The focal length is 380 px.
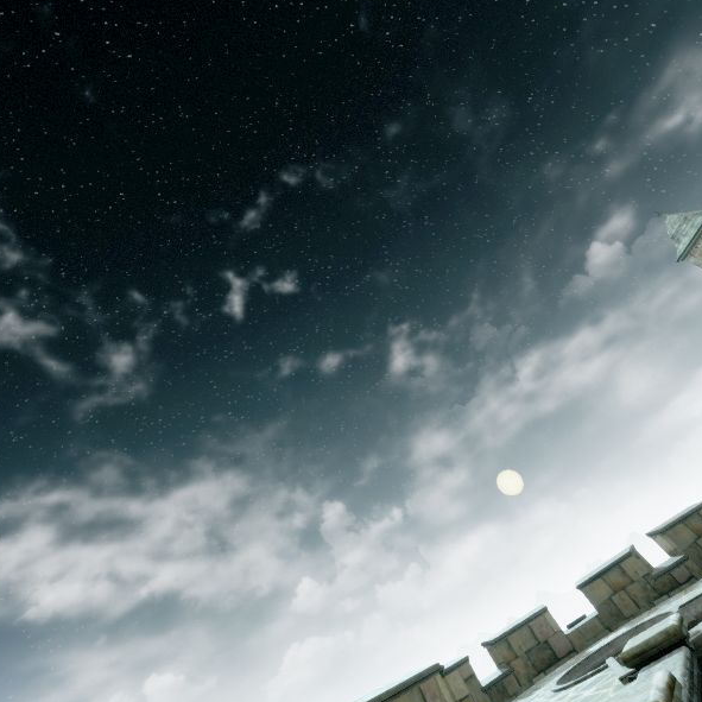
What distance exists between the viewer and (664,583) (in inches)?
466

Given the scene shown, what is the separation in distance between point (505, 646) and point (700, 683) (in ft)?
32.5

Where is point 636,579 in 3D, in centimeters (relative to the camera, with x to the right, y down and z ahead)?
(916, 734, 1236)

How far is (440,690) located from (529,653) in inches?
321

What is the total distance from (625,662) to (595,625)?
9.51 metres

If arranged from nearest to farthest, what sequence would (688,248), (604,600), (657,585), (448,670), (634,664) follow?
(634,664) < (448,670) < (657,585) < (604,600) < (688,248)

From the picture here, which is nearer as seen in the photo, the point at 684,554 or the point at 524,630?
the point at 684,554

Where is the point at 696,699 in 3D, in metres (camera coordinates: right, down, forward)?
(3.50, 3.53, 3.90)

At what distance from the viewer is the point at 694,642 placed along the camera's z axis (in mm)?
5280

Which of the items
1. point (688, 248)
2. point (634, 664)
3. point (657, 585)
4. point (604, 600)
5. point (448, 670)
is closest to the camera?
point (634, 664)

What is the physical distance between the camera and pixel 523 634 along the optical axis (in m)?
12.9

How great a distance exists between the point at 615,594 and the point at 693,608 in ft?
15.9

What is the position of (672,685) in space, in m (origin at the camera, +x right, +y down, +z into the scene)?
(2.86, 2.98, 3.41)

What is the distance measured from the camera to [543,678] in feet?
39.1

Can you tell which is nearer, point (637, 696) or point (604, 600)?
point (637, 696)

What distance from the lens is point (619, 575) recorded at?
1269 centimetres

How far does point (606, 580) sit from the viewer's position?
1289 centimetres

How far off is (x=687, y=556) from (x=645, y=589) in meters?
1.63

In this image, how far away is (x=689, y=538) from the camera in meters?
12.3

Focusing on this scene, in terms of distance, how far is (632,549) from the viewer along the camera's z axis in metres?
12.7

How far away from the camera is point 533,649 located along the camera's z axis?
1261cm

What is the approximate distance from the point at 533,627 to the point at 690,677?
10.7m

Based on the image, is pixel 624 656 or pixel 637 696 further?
pixel 624 656
